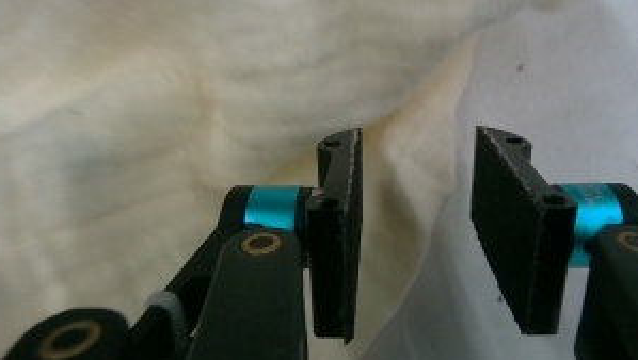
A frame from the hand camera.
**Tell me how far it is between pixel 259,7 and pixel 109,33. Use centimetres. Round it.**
Around 5 centimetres.

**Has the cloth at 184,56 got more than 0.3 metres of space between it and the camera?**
No.

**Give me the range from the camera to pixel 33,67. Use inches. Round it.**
It's roughly 6 inches from the lens.

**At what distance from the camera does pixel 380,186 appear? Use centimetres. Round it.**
Roughly 11 centimetres from the viewpoint.

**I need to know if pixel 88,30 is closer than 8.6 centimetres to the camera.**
No.

